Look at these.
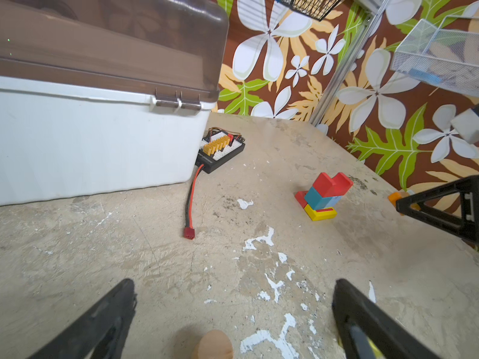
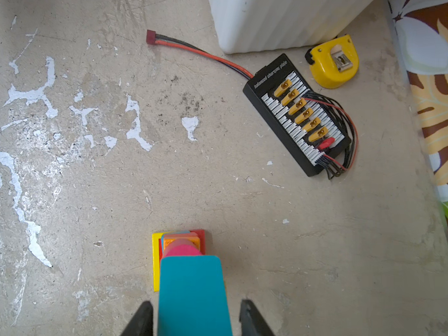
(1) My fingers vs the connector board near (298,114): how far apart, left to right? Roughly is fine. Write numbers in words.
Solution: Right: five inches
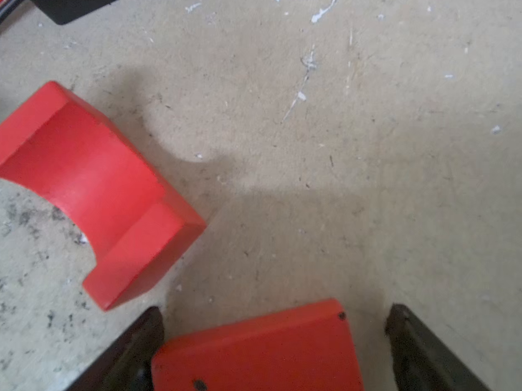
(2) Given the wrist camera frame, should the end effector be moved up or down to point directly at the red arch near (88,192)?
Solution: Up
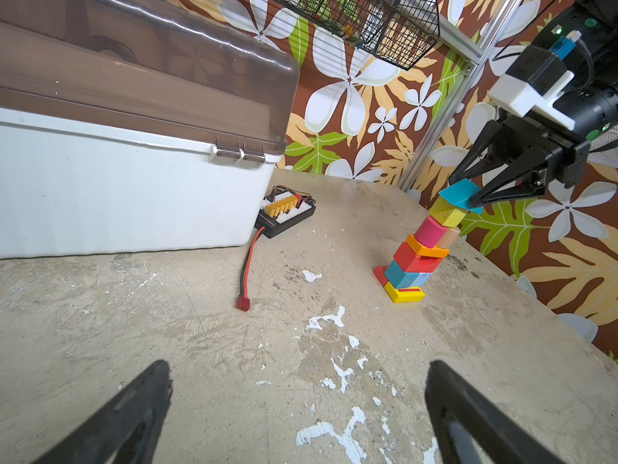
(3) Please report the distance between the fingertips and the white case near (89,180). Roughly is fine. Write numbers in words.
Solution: Nine inches
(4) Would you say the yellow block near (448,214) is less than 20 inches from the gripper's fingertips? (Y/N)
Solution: Y
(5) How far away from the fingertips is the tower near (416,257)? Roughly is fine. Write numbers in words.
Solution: Twelve inches
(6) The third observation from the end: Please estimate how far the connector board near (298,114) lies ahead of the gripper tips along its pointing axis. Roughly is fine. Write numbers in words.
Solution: Nine inches
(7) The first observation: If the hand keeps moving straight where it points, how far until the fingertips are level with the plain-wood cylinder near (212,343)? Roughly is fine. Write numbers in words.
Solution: One inch
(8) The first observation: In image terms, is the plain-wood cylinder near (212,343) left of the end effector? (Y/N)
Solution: Y
